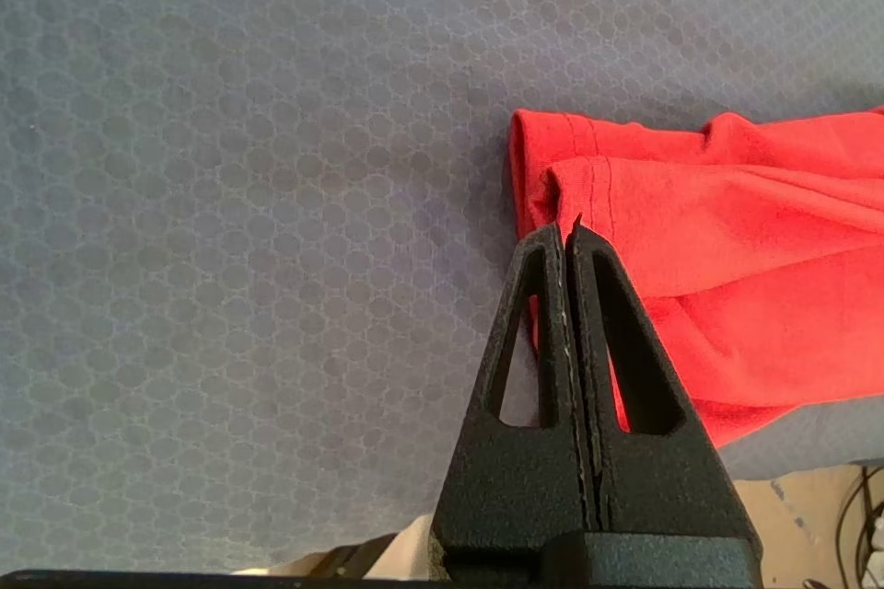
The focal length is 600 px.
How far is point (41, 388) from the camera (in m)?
0.153
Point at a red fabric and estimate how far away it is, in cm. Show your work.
Location: (854, 300)
Edges: (804, 120), (809, 402)
Apparent span = √((809 − 804)² + (402 − 120)²) = 282 px
Physical span ≈ 11.9 cm
Depth = focal length × physical span / apparent span = 600 × 11.9 / 282 = 25.3 cm
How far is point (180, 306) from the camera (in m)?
0.161
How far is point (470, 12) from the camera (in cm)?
19.5
